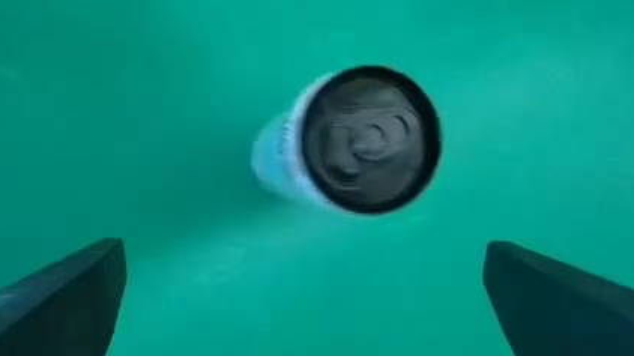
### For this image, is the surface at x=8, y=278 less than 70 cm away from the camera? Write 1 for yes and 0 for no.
1

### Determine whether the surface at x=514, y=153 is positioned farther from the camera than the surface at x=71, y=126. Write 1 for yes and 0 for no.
1

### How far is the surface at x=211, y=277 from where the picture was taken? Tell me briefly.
32.0 cm, roughly.

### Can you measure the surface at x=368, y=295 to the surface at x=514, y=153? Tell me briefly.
About 14.9 cm.

